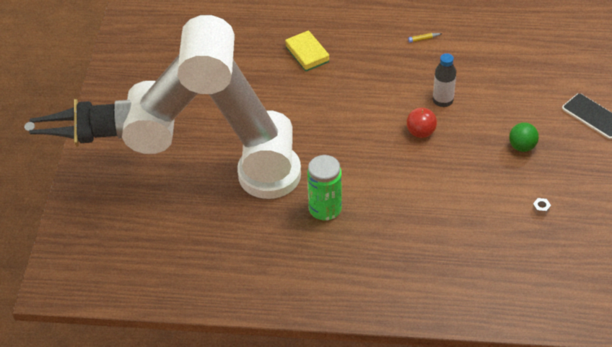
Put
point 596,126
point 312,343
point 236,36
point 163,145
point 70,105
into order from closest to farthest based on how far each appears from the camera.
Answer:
point 163,145
point 596,126
point 236,36
point 312,343
point 70,105

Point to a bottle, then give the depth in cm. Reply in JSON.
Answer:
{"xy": [444, 82], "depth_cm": 262.4}

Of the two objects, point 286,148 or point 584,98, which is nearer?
point 286,148

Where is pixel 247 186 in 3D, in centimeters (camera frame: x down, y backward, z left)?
(2.8, -251.0, 13.0)

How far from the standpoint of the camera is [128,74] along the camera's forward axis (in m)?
2.788

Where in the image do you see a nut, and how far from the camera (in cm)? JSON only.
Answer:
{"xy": [541, 203], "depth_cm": 247.9}

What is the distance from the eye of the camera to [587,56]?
2.786 meters

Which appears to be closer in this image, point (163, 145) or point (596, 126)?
point (163, 145)

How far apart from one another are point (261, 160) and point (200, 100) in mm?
360

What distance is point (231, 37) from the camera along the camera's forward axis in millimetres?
2287

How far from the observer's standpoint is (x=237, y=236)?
8.044 ft

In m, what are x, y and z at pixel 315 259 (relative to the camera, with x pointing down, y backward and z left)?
(0.182, -2.407, -0.019)

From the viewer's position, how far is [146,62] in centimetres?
281.5

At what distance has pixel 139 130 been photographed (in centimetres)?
240.0

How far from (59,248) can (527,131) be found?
3.498 ft

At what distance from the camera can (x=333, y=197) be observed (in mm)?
2416

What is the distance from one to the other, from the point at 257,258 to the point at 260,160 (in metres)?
0.209

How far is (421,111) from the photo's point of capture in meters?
2.591

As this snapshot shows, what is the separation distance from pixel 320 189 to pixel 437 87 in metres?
0.445
